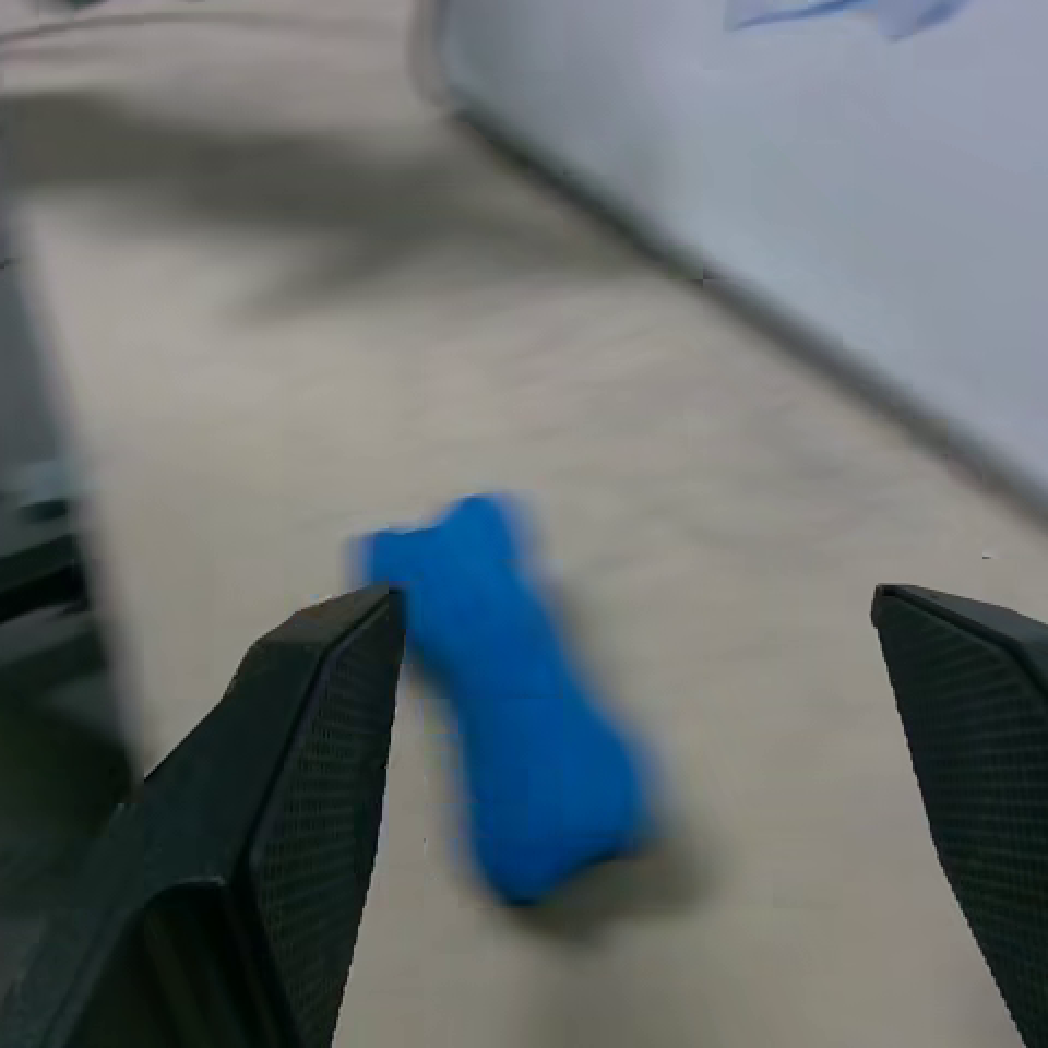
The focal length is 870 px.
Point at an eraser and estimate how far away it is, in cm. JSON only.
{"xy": [507, 699], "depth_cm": 14.7}
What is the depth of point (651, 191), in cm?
25.0
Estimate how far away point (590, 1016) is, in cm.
12.8
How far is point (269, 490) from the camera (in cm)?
19.4
